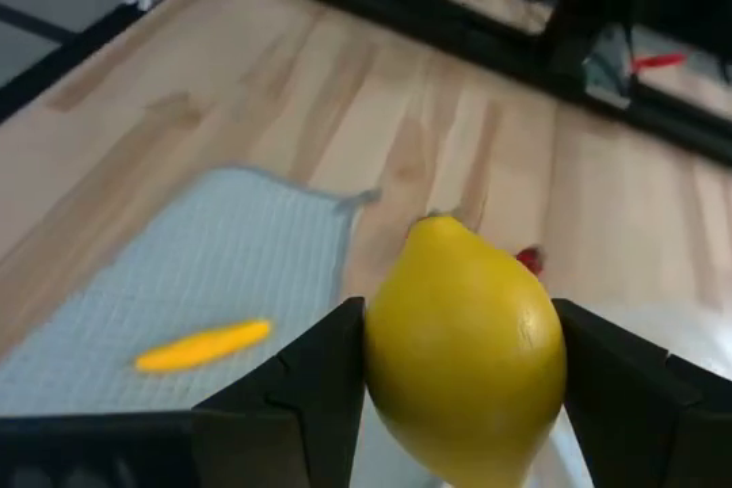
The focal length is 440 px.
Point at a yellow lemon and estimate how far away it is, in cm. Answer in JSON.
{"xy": [464, 344], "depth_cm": 8.1}
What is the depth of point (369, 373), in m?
0.093
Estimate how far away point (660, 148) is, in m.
0.470
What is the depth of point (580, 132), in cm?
44.5
